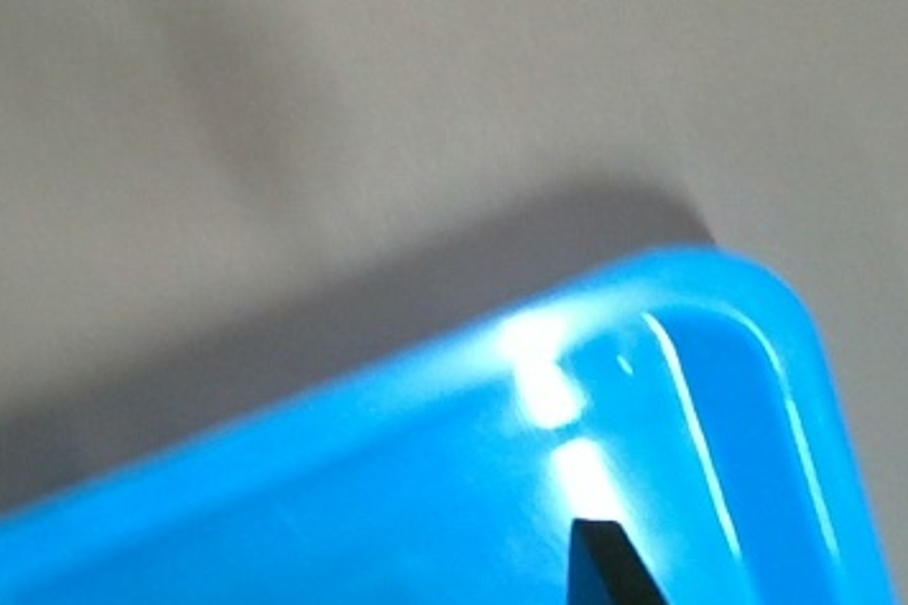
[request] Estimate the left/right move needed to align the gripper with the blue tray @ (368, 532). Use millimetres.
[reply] Right by 18 millimetres.
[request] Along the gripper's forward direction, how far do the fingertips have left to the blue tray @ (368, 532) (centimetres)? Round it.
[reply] 9 centimetres.
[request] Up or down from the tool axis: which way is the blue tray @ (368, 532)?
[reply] Down.
